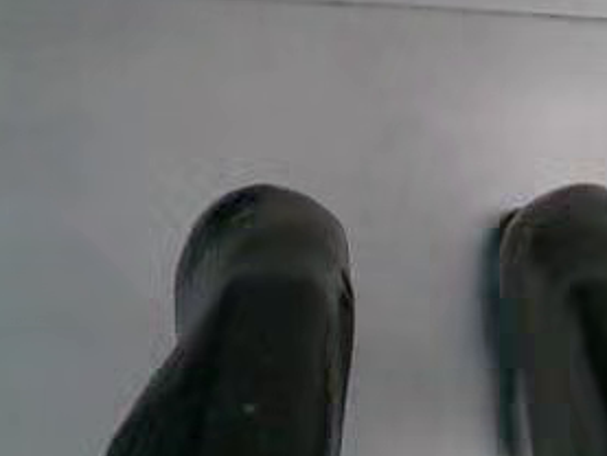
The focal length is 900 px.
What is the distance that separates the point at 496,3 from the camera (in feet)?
2.000

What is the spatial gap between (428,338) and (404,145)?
138 mm

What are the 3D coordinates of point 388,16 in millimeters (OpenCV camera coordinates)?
(60, -147, 615)

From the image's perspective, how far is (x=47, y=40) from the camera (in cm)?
63.7

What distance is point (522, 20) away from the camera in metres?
0.609

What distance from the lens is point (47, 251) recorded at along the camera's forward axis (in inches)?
25.86

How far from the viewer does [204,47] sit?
24.62 inches

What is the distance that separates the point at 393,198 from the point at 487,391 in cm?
15.3

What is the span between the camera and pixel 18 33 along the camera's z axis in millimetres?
638

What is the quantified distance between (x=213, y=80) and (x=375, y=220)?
0.492 feet

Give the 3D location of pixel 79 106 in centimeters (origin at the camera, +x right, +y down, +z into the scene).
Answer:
(-15.7, -8.6, 64.0)

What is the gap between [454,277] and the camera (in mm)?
629

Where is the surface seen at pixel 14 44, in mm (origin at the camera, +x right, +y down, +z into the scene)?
(-203, -129, 640)

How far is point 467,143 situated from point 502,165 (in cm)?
2.9

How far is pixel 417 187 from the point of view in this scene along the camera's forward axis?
24.53 inches

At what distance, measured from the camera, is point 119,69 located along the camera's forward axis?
63.4 centimetres

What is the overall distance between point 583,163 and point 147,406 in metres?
0.586

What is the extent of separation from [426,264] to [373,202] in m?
0.057
